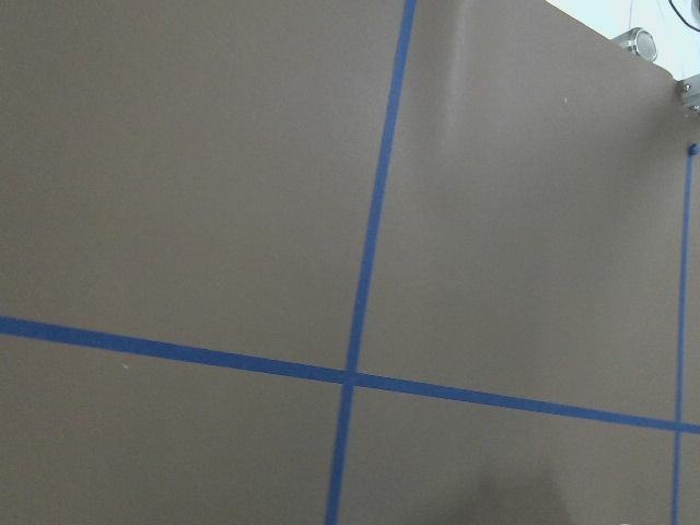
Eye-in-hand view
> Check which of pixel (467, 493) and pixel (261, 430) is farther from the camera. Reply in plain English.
That would be pixel (467, 493).
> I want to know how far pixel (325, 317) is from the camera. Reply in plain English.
Pixel (325, 317) sits about 0.386 metres away.
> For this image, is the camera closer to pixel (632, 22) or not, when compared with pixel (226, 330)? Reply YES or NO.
NO
